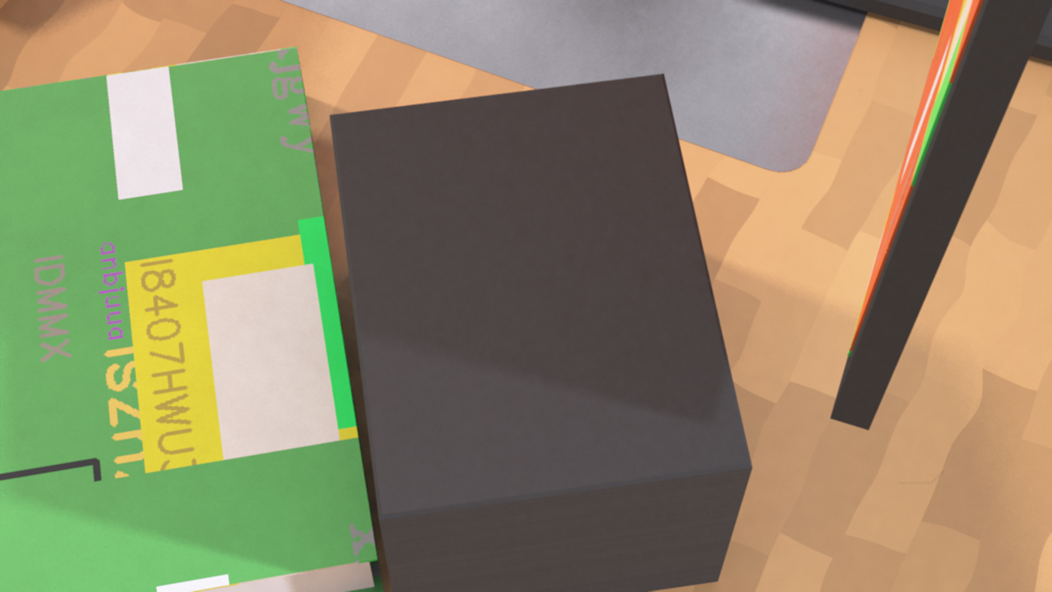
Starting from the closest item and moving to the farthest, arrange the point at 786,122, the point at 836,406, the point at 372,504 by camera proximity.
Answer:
the point at 836,406, the point at 372,504, the point at 786,122

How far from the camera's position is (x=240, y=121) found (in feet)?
1.579

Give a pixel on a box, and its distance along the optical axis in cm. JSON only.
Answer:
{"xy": [539, 343], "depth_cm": 39.5}

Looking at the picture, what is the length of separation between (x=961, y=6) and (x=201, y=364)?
212mm

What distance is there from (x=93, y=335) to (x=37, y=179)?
49mm

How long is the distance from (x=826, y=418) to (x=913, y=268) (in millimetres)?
164

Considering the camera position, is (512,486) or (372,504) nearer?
(512,486)

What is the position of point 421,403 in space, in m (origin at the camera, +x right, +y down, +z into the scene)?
(-0.022, 0.023, 0.389)

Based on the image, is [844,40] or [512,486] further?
[844,40]

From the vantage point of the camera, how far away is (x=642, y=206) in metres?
0.411

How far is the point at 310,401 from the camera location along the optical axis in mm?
444

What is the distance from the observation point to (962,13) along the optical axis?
30.6 centimetres

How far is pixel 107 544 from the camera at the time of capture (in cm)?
42.7

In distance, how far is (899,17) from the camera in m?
0.523

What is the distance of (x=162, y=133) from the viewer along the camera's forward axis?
1.573 ft

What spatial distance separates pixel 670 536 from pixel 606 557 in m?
0.017

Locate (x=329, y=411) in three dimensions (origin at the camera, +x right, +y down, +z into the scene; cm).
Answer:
(-4.7, 2.8, 44.3)

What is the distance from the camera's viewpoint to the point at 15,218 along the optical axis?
46.7 centimetres
